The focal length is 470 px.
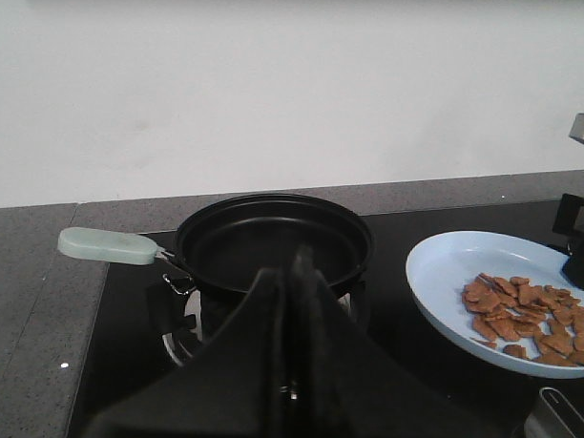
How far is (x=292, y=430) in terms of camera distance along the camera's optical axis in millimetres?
88

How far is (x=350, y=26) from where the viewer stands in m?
0.592

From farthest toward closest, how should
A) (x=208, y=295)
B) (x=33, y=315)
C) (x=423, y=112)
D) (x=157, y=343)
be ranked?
(x=423, y=112) → (x=33, y=315) → (x=157, y=343) → (x=208, y=295)

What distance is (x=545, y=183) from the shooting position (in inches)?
28.80

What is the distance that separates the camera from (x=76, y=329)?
42.0 cm

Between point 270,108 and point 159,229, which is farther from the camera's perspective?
point 270,108

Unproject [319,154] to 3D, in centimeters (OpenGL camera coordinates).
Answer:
(3.9, 9.4, -67.1)

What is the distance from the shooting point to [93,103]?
22.49 inches

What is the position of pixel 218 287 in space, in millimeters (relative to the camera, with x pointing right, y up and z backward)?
(-51, -47, -325)

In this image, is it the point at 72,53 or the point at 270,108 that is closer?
the point at 72,53

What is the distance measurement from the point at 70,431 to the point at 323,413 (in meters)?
0.326

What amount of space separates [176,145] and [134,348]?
0.303m

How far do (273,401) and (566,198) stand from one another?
0.563m

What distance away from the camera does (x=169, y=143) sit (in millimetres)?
617

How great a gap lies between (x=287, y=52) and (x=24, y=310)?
0.411 m

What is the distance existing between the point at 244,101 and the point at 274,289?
0.535m

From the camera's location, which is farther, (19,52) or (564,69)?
(564,69)

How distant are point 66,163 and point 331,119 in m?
0.354

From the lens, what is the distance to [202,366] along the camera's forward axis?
0.072 metres

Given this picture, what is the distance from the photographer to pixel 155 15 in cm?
53.8

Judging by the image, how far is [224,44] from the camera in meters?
0.570

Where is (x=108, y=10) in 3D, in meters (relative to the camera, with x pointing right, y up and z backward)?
(-0.208, 0.236, -0.526)

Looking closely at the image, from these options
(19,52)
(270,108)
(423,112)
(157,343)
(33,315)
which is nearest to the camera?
(157,343)
